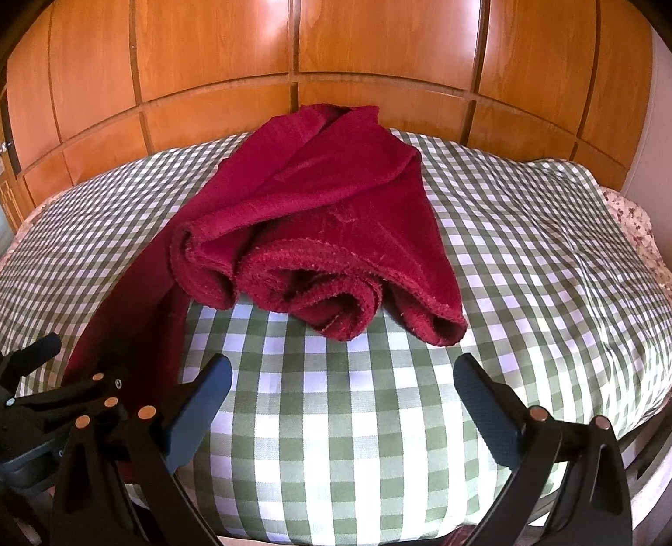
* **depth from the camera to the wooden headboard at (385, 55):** 16.3 in
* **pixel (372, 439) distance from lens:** 6.4 in
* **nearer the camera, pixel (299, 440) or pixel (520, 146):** Pixel (299, 440)
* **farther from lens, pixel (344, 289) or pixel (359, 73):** Pixel (359, 73)
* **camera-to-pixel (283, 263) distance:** 6.9 in
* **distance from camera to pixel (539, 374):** 7.3 in
